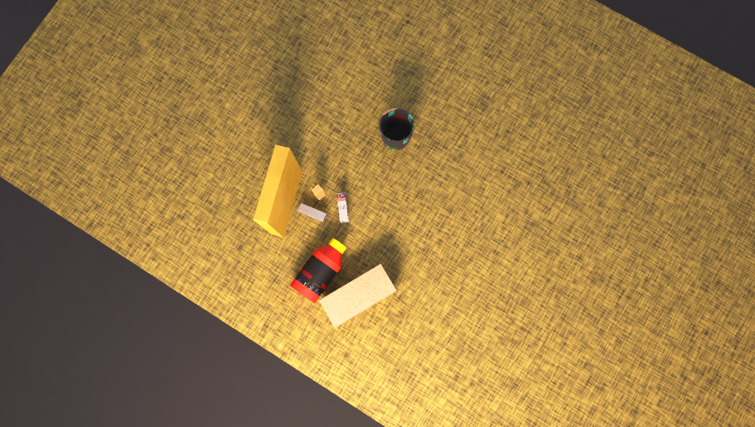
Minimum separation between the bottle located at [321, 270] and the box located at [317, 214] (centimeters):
3.9
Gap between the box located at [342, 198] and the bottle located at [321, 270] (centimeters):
3.4
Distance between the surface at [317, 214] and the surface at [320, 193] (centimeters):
4.0
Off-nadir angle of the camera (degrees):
10
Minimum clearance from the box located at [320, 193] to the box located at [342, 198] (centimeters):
2.2
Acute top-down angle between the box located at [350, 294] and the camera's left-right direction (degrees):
31
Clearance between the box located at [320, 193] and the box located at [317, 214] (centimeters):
1.9
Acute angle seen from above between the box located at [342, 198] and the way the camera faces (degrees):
3
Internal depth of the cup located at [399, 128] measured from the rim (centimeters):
6.3
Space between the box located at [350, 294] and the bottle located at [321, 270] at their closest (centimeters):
0.5
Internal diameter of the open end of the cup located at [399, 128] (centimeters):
5.7
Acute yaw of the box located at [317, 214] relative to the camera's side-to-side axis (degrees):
23
